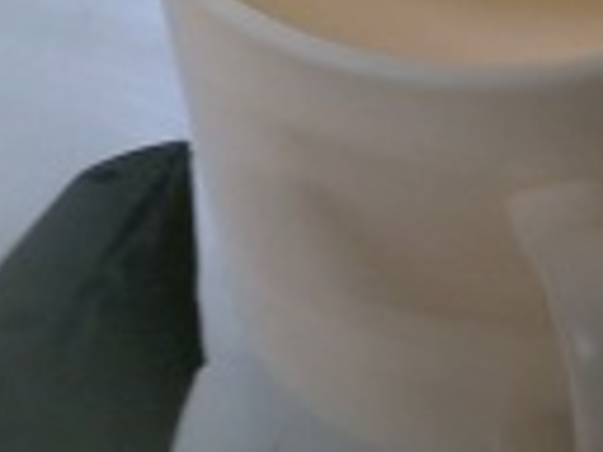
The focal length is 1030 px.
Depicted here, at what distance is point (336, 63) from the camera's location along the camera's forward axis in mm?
98

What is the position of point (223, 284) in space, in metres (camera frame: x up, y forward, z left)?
(-0.011, 0.195, 0.014)

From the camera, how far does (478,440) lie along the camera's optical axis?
143mm

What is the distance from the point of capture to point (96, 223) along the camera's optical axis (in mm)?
89

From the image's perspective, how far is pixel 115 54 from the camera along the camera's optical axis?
237 millimetres

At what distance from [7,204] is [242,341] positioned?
6.0 centimetres

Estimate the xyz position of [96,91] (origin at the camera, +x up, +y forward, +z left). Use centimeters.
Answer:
(3.0, 23.0, 4.5)

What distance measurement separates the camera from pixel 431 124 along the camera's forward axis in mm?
101

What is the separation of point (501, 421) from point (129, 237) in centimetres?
6.9

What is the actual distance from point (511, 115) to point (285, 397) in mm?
93

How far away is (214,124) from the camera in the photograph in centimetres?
9.9

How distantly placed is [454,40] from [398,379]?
0.211 feet

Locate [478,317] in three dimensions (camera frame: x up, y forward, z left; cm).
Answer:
(-1.1, 12.2, -2.1)

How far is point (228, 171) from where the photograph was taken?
0.11 metres

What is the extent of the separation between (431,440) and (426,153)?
5.8 centimetres

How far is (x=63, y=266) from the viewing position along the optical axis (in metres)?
0.08

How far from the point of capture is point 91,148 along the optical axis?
0.721ft
